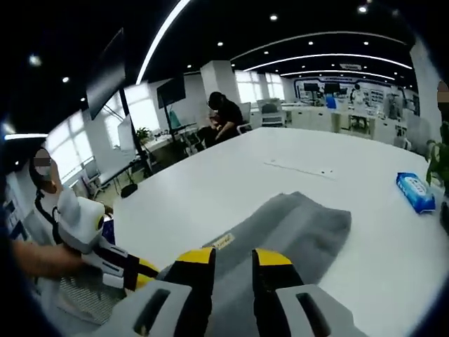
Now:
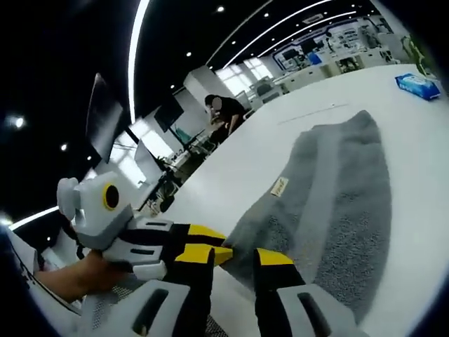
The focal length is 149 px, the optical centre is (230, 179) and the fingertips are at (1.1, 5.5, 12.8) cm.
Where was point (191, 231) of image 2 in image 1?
[140, 262]
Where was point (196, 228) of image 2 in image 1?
[143, 261]
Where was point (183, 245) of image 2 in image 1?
[136, 273]
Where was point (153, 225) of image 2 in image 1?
[115, 249]
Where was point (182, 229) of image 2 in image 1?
[135, 259]
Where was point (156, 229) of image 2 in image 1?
[118, 253]
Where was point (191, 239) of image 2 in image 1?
[140, 268]
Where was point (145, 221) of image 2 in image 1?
[110, 245]
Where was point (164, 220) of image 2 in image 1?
[123, 249]
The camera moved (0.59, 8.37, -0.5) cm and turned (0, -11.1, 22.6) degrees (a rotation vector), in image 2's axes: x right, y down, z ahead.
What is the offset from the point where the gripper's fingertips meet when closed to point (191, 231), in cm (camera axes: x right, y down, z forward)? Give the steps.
In image 1: (140, 262)
Lens distortion: too large to triangulate
Estimated depth ≈ 14.8 cm
Right of the camera ≈ -4.2 cm
Down from the camera ≈ 5.6 cm
Offset = (right, down, depth) − fingertips = (-4.2, 5.6, 14.8) − (1.1, 5.5, 12.8) = (-5.3, 0.1, 2.0) cm
Would the fingertips close on that exact spot? no
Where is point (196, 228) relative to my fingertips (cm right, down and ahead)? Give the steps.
In image 1: (143, 261)
Lens distortion: too large to triangulate
Estimated depth ≈ 15.4 cm
Right of the camera ≈ -3.7 cm
Down from the camera ≈ 5.4 cm
Offset = (right, down, depth) − fingertips = (-3.7, 5.4, 15.4) − (1.1, 5.5, 12.8) = (-4.8, -0.1, 2.6) cm
Would the fingertips close on that exact spot? no
